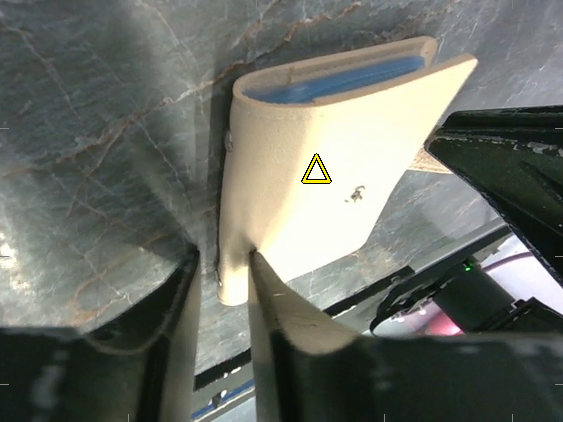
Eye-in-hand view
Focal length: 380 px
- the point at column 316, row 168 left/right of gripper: Right
